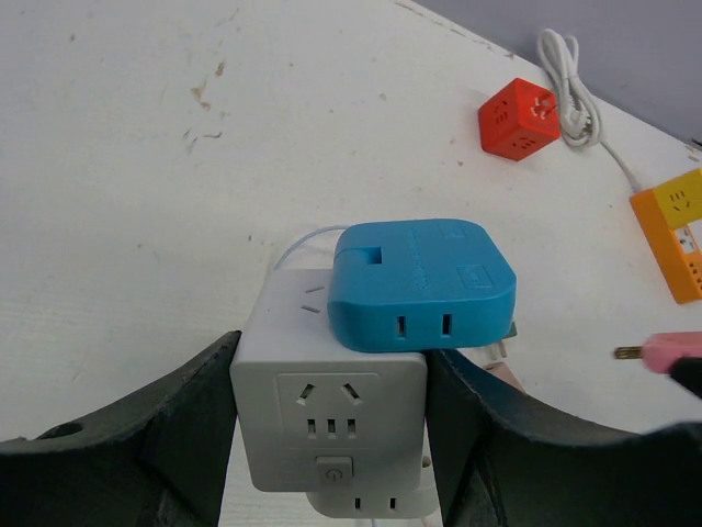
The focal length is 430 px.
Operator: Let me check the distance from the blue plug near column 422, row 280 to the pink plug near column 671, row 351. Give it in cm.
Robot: 20
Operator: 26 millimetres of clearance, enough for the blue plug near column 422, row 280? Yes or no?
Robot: no
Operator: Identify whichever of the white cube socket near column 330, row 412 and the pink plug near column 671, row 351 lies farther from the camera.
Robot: pink plug
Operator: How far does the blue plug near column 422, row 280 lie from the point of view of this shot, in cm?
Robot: 12
